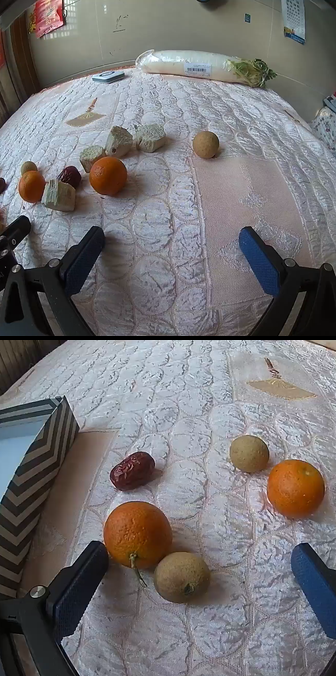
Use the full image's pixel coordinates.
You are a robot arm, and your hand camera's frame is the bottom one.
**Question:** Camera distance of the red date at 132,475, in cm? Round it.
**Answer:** 13 cm

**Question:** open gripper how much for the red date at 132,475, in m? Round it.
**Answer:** 0.02 m

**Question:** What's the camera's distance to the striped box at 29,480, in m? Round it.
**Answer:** 0.11 m

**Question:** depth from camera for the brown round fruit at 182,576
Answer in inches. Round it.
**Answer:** 3 in

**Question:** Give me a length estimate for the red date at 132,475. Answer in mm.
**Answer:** 29 mm

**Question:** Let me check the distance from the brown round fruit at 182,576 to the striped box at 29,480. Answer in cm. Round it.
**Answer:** 11 cm

